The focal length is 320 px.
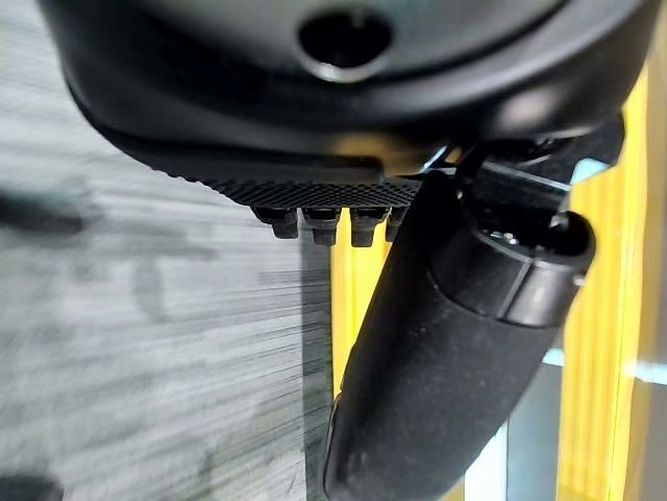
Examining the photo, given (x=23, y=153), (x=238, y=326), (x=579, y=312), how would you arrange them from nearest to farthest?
(x=579, y=312) → (x=23, y=153) → (x=238, y=326)

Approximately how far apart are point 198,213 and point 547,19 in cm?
64.1

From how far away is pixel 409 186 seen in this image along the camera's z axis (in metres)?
0.082

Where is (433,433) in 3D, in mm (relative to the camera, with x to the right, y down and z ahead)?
(20, 41, 77)

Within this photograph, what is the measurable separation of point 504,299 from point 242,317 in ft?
2.180

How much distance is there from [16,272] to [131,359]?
0.683ft

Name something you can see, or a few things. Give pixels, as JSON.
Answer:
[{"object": "floor", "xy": [134, 314]}]

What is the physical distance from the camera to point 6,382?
44.3 centimetres

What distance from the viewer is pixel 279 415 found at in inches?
29.37

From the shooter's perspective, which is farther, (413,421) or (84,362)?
(84,362)

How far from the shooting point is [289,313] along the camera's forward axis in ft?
2.437

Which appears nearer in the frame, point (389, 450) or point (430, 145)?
point (430, 145)

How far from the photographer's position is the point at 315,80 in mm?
47

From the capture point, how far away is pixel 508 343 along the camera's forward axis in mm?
65

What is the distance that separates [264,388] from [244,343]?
12.2 cm

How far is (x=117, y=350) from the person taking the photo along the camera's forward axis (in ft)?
1.736

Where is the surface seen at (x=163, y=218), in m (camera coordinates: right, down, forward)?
(-0.329, -0.085, 0.559)

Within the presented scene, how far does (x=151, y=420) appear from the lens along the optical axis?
569mm
